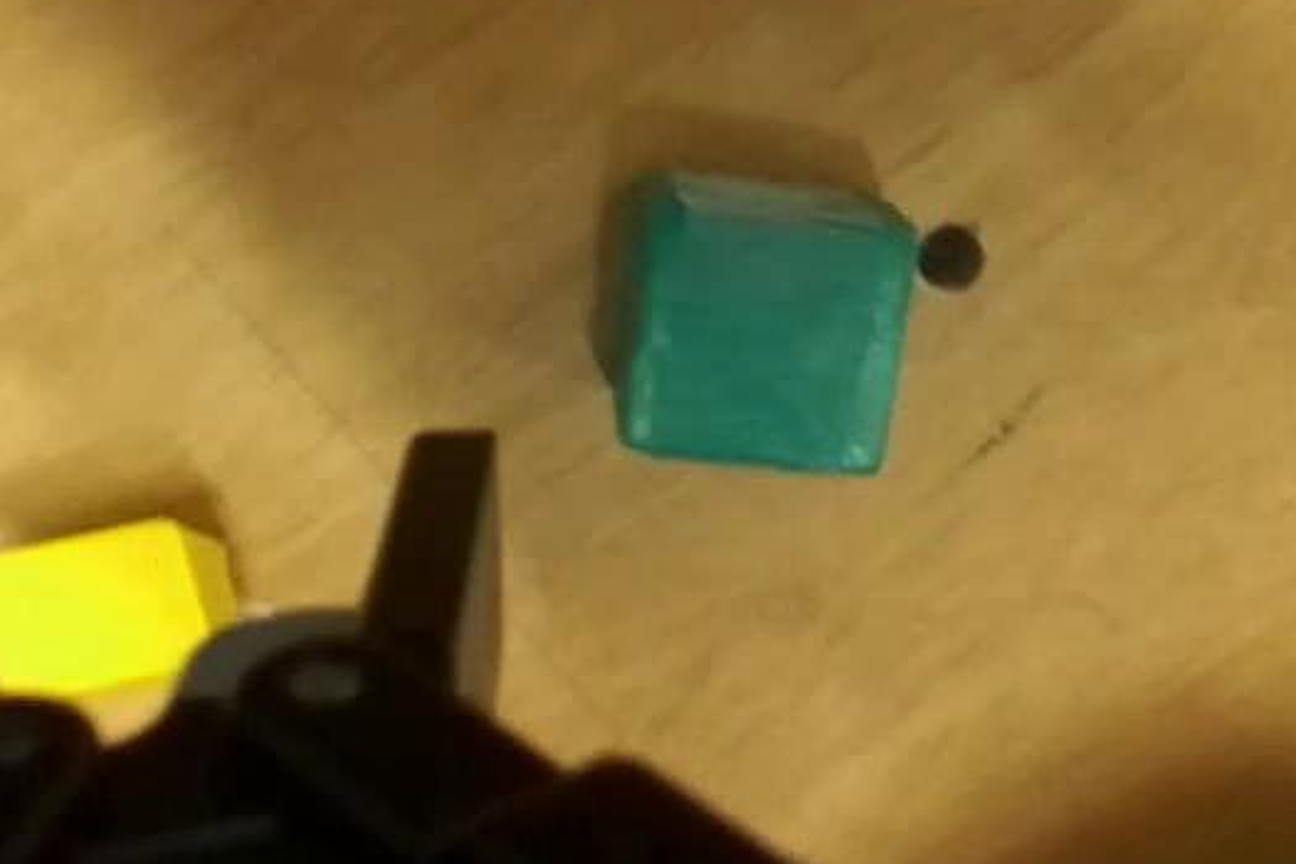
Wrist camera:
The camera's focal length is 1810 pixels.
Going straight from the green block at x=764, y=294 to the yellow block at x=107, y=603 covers 9.3 cm.
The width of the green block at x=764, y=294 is 3.5 cm.
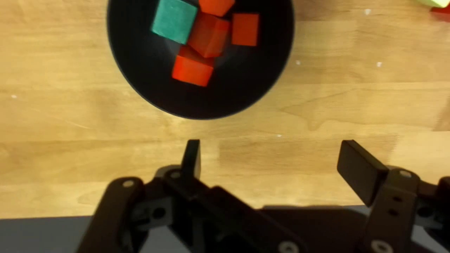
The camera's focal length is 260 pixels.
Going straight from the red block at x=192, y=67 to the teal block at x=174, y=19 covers 4.9 cm.
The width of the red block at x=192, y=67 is 4.1 cm.
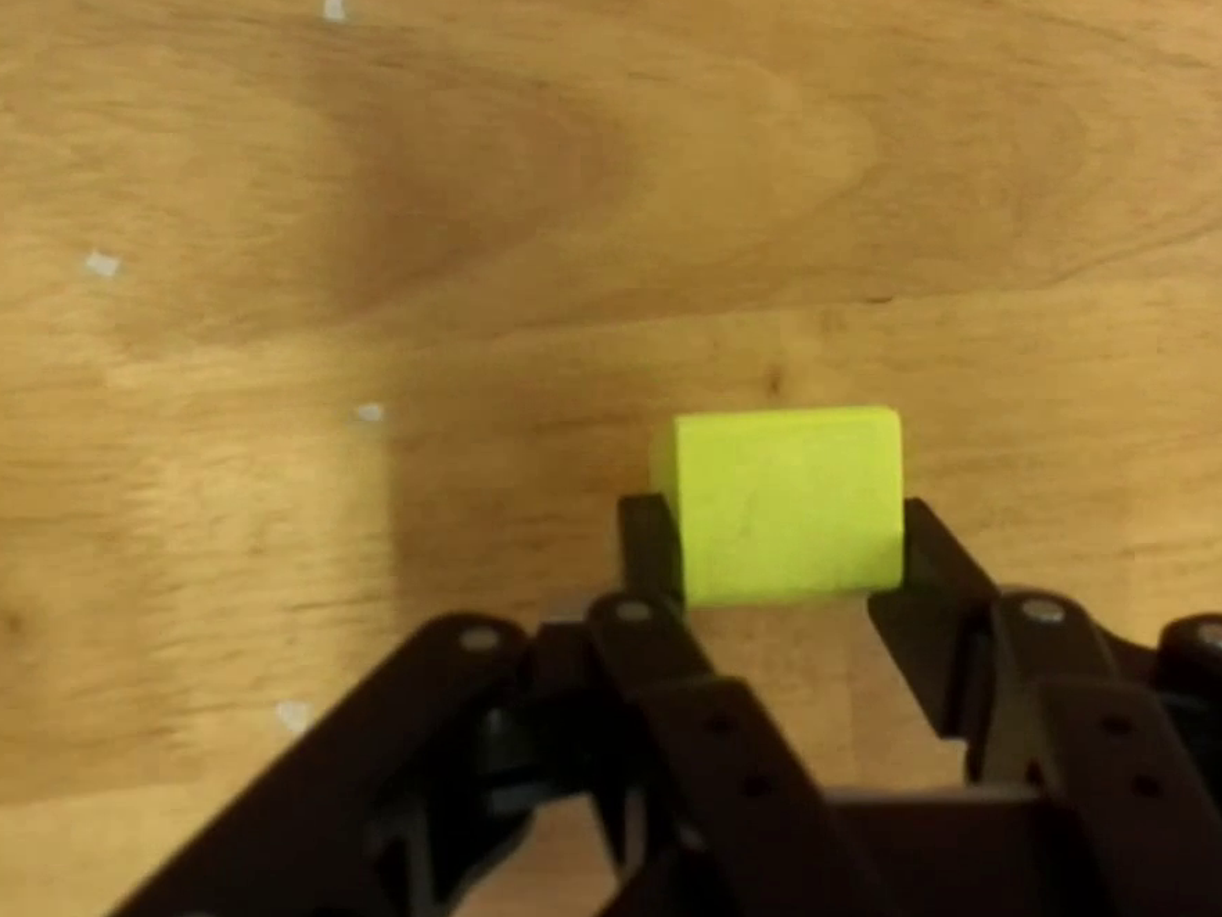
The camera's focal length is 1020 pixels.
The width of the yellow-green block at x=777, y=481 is 3.5 cm.
